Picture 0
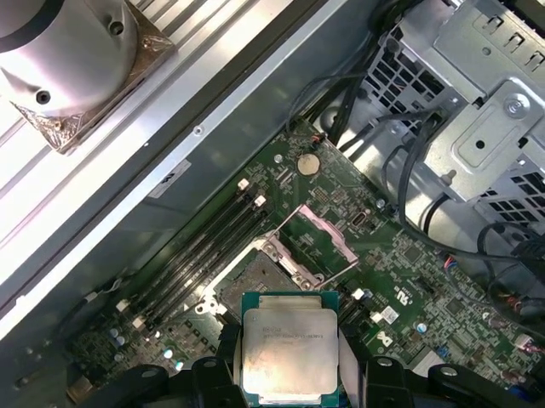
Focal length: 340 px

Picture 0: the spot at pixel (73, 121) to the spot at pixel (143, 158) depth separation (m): 0.167
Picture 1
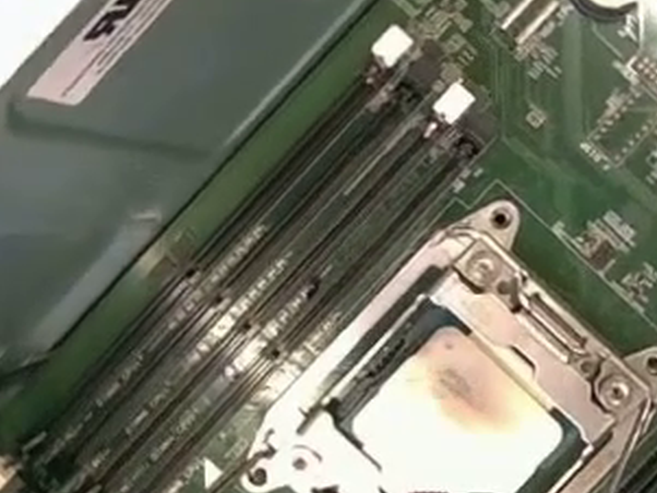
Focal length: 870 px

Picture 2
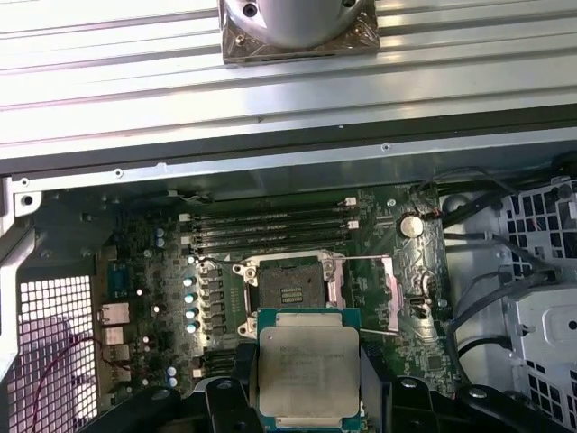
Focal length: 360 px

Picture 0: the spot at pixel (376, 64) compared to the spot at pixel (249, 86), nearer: spot at pixel (249, 86)
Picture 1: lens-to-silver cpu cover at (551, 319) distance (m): 0.218
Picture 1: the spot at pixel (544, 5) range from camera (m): 0.219
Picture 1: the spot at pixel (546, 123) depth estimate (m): 0.221
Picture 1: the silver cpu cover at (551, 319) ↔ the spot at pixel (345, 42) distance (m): 0.089
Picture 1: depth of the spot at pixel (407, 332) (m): 0.225
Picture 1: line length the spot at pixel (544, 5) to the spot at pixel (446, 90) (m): 0.039
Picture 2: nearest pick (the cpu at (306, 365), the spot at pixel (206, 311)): cpu at (306, 365)
